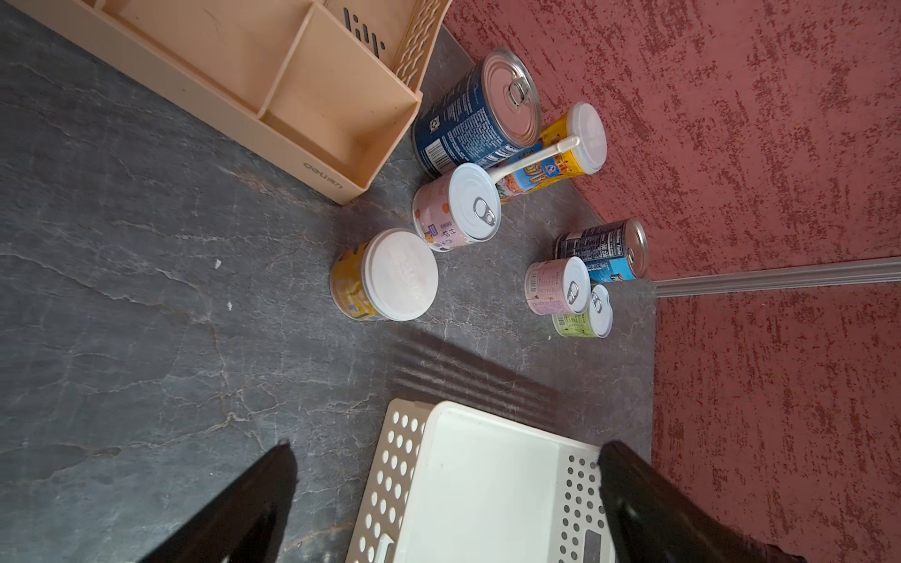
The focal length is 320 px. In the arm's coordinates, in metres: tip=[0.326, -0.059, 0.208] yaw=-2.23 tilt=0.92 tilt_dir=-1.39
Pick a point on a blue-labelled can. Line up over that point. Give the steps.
Blue-labelled can: at (483, 122)
Going straight down, the gripper lands at: (276, 384)
Offset right in the picture ≈ 0.128 m
Offset up in the picture ≈ 0.210 m
Picture right, in the arm's axes = (cos(yaw), sin(yaw)) = (cos(-2.23), sin(-2.23)) = (-0.612, -0.790)
Picture up, in the arm's axes = (-sin(yaw), cos(yaw)) = (0.790, -0.612)
Move = offset right * picture right + offset up * picture up = 0.128 * (-0.612, -0.790) + 0.210 * (0.790, -0.612) = (0.088, -0.230) m
Target = tip + move = (0.326, -0.059) + (0.088, -0.230) = (0.414, -0.289) m
Distance to move = sqrt(0.088^2 + (-0.230)^2) = 0.246 m
Lined up before moving (within 0.02 m)? 0.246 >= 0.02, so no
